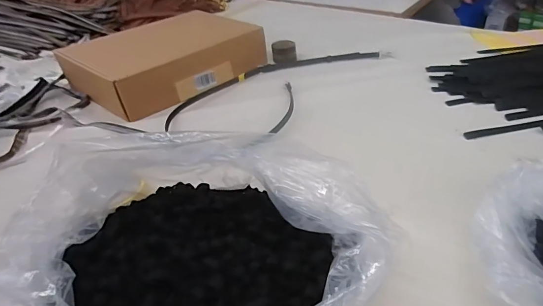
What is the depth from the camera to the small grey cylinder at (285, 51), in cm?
89.9
